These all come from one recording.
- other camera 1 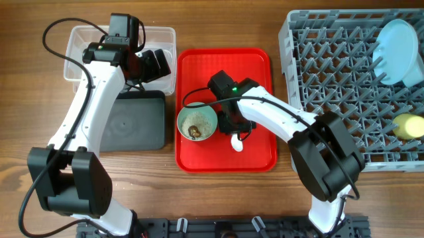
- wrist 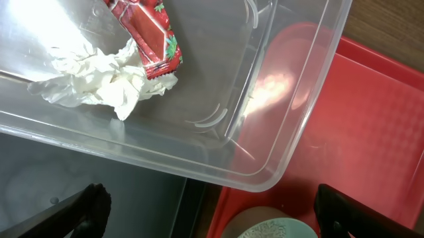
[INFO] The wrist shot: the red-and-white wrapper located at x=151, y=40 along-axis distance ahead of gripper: 0.108 metres
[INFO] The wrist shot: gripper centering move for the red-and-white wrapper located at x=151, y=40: Left: 0.047 metres, up: 0.054 metres
